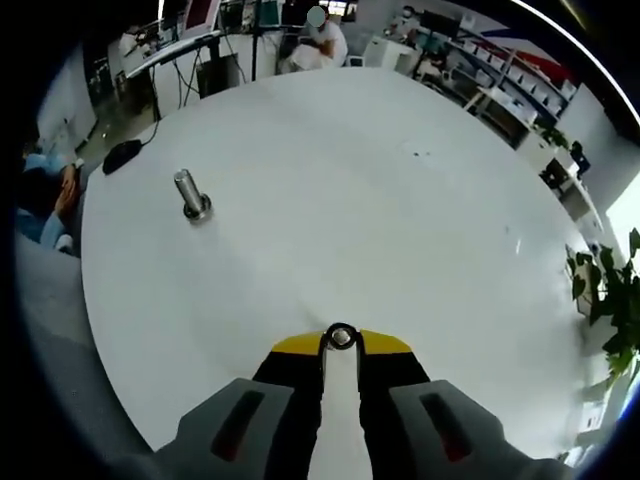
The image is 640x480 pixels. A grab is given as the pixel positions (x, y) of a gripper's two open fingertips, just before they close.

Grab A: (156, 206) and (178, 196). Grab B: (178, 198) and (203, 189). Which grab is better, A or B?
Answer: B

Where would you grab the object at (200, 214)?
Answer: [[177, 203], [204, 187]]

